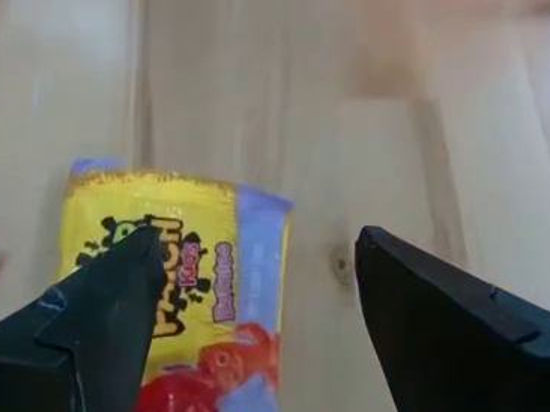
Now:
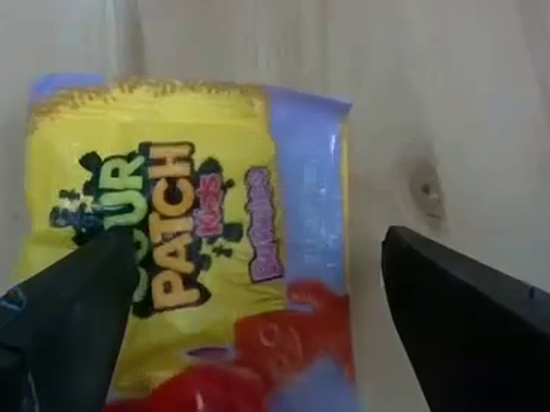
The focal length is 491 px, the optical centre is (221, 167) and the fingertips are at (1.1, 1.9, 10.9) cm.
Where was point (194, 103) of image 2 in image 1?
[185, 189]
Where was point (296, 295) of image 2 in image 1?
[242, 332]
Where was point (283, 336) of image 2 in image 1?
[231, 360]
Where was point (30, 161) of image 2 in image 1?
[65, 217]
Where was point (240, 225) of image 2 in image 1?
[209, 280]
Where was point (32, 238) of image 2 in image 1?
[60, 273]
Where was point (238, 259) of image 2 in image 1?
[205, 304]
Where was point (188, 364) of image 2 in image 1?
[164, 374]
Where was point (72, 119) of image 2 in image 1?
[99, 191]
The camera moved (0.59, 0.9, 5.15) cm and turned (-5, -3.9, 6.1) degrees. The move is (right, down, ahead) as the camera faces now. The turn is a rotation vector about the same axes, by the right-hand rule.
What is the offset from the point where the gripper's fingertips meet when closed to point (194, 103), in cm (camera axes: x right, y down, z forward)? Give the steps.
In image 1: (185, 189)
Lens distortion: small
With the camera's turn undone = (185, 189) rotated by (5, 3.9, -6.1) degrees = (219, 148)
Parallax in y = 148 - 103 = 45 px
Pixels from centre = 148 - 167 = -19 px
Depth = (focal length * move down - pixels from centre * move ahead) / parallax = (491 * 0.9 - (-19) * 5.15) / 45 = (441.9 - (-97.85)) / 45 = 539.75 / 45 = 12.0 cm
Right of the camera = (x - centre x) * depth / focal length = (194 - 221) * 12.0 / 491 = -0.7 cm
Down from the camera = (y - centre y) * depth / focal length = (103 - 167) * 12.0 / 491 = -1.6 cm
Offset = (right, down, depth) - fingertips = (-0.7, -1.6, 12.0) - (1.1, 1.9, 10.9) = (-1.8, -3.5, 1.1) cm
Between the fingers? no
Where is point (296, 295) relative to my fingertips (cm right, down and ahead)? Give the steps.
In image 1: (242, 332)
Lens distortion: small
With the camera's turn undone = (242, 332) rotated by (5, 3.9, -6.1) degrees = (290, 282)
Parallax in y = 282 - 295 = -13 px
Pixels from centre = 282 - 167 = 115 px
Depth = (focal length * move down - pixels from centre * move ahead) / parallax = (491 * 0.9 - 115 * 5.15) / (-13) = (441.9 - 592.25) / (-13) = -150.35 / (-13) = 11.6 cm
Right of the camera = (x - centre x) * depth / focal length = (296 - 221) * 11.6 / 491 = 1.8 cm
Down from the camera = (y - centre y) * depth / focal length = (295 - 167) * 11.6 / 491 = 3.0 cm
Offset = (right, down, depth) - fingertips = (1.8, 3.0, 11.6) - (1.1, 1.9, 10.9) = (0.7, 1.1, 0.7) cm
Between the fingers? maybe
